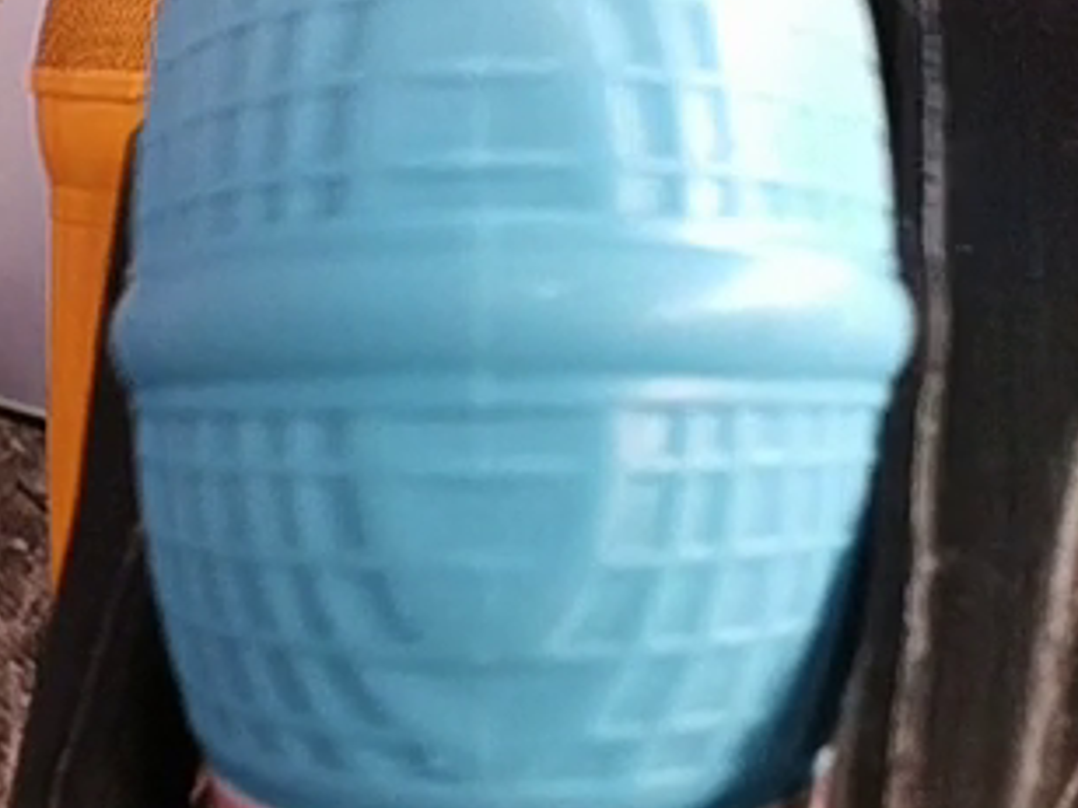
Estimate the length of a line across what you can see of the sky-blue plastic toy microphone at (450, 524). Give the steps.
True size ≈ 3.6 cm
Opposite edges: (145, 524), (866, 524)
Size in pixels = 866 - 145 = 721 px
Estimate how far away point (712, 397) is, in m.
0.051
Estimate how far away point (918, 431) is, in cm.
5.8
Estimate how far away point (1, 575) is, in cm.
56.3
